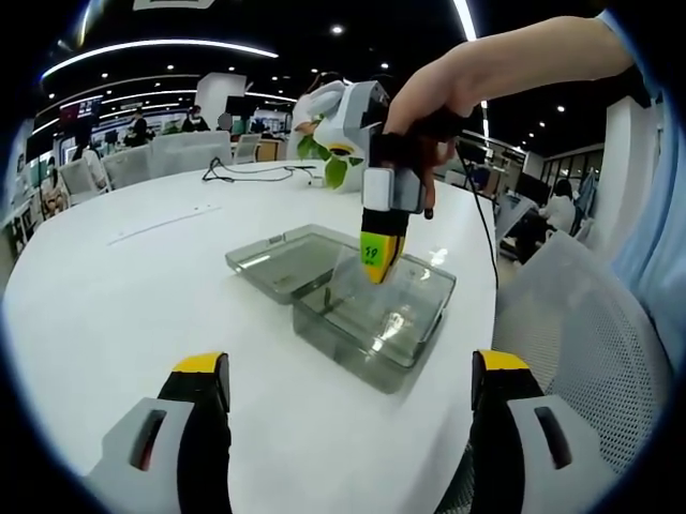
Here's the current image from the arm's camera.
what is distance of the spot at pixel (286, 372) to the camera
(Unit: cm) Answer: 16.5 cm
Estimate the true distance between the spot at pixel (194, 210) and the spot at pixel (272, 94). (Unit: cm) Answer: 565.6 cm
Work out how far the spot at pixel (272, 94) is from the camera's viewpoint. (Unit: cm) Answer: 428.8 cm
